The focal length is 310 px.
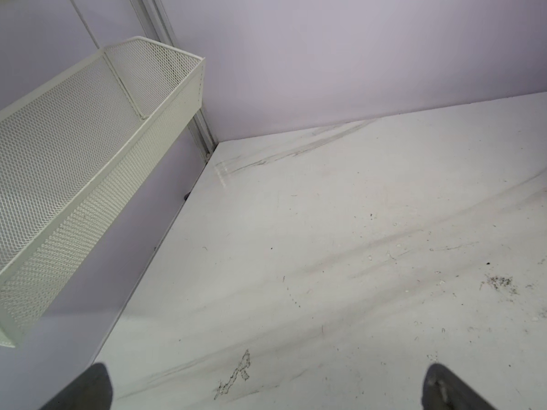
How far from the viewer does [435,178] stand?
393mm

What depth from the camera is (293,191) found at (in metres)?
0.46

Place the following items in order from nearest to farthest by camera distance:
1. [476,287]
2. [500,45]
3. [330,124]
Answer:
1. [476,287]
2. [500,45]
3. [330,124]

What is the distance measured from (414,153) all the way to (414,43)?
0.17 meters

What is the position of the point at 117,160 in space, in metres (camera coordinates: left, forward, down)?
(0.126, 0.248, -0.033)

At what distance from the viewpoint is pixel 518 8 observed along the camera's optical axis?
16.76 inches

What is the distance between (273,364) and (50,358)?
0.856 ft

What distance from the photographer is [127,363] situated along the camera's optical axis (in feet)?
1.08

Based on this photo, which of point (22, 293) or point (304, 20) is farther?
point (304, 20)

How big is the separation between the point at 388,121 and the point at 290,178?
7.46 inches

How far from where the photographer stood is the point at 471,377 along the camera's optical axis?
9.28 inches

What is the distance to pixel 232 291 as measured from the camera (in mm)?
359

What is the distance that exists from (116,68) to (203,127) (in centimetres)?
24.2

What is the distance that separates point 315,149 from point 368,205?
0.519ft

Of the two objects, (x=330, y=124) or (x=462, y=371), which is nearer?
(x=462, y=371)

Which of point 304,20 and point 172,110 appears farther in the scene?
point 304,20

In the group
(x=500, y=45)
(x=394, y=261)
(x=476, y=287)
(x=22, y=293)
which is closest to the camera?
(x=22, y=293)

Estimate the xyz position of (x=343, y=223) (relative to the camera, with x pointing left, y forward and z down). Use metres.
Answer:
(-0.086, 0.382, 0.022)

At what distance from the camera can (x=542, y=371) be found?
22.6cm

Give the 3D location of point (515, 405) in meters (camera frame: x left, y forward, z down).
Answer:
(-0.169, 0.217, 0.131)

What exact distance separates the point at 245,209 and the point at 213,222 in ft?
0.17

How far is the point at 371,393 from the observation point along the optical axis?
0.25 m

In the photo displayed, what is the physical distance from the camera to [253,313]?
33.0 centimetres
